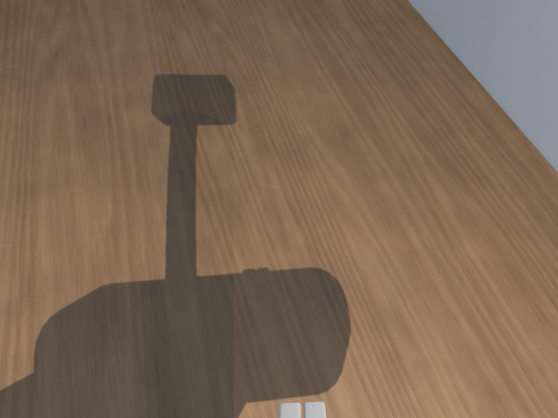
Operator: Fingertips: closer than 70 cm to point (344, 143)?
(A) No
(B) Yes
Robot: (B) Yes
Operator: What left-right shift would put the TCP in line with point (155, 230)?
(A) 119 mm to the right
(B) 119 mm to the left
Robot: (B) 119 mm to the left
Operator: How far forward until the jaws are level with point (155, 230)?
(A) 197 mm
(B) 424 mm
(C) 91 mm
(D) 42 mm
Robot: (A) 197 mm
